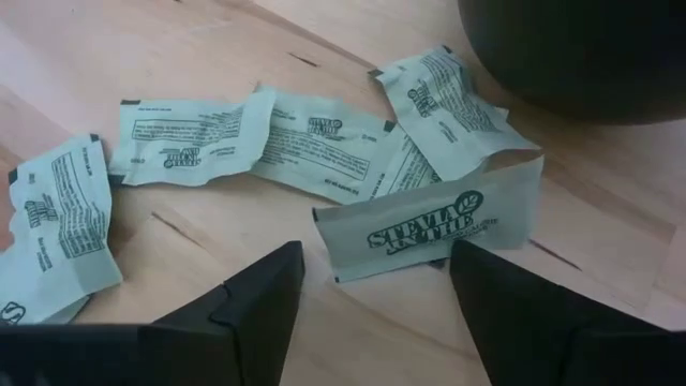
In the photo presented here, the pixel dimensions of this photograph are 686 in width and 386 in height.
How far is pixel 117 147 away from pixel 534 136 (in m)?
0.140

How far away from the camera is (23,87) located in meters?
0.127

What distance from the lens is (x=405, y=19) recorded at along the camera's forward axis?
132 mm

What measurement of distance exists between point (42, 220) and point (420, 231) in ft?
0.378

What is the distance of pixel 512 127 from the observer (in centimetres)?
11.7

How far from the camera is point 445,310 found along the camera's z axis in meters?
0.101

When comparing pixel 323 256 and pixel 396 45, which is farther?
pixel 396 45

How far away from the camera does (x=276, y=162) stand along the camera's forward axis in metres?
0.113

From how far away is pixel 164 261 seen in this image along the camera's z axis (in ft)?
0.351

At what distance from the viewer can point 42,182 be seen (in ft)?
0.363

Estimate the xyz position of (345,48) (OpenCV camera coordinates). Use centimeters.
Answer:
(0.0, -5.4, 12.8)

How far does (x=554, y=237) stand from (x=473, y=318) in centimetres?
3.9

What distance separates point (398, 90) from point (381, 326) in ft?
0.250

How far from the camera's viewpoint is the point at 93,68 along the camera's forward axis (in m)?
0.128

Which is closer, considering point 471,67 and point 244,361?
point 244,361

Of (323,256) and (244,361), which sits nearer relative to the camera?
(244,361)

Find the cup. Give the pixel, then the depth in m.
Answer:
(580, 54), 0.091 m

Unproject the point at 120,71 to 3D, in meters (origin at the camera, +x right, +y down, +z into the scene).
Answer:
(-0.083, -0.046, 0.128)
